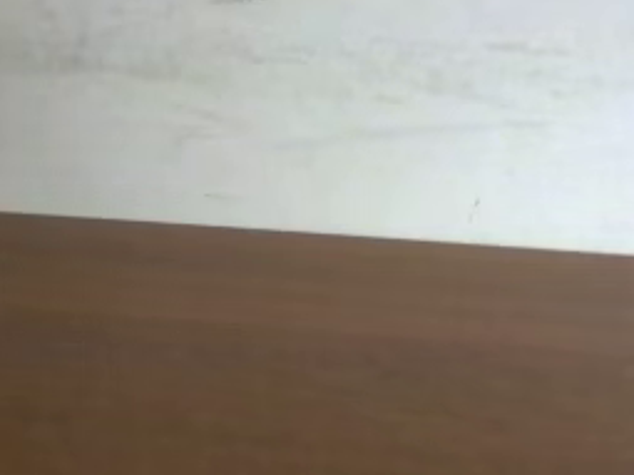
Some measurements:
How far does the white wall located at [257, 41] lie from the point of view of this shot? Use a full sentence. In camera coordinates, the white wall located at [257, 41] has a depth of 0.582 meters.
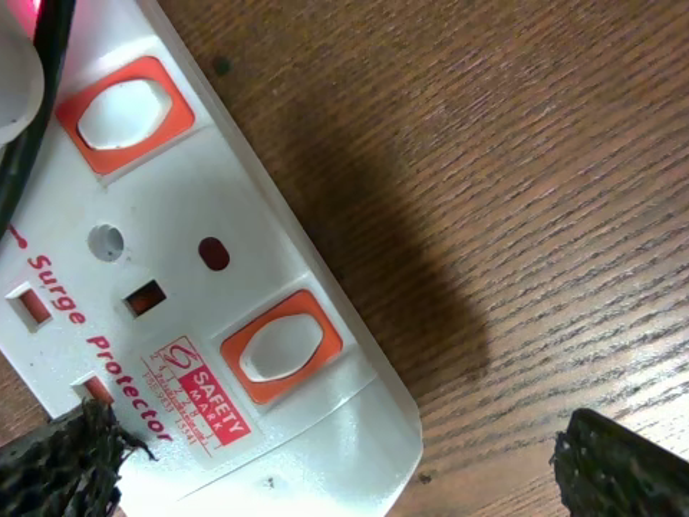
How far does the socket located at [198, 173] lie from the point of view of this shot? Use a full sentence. In camera coordinates, the socket located at [198, 173] has a depth of 0.093 meters.
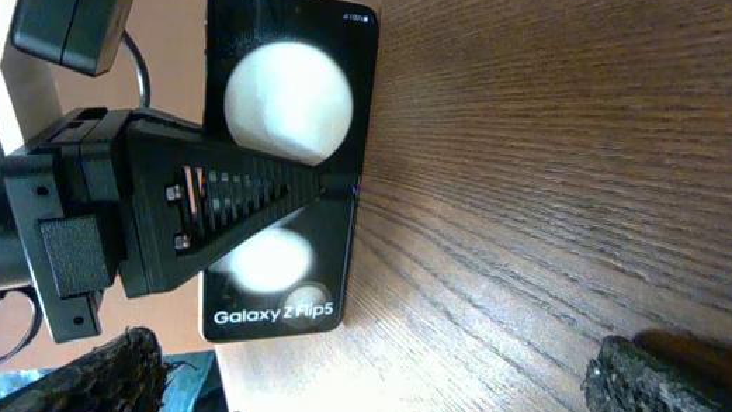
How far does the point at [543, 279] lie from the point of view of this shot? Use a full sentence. In camera coordinates, the point at [543, 279] has a depth of 0.116 meters.
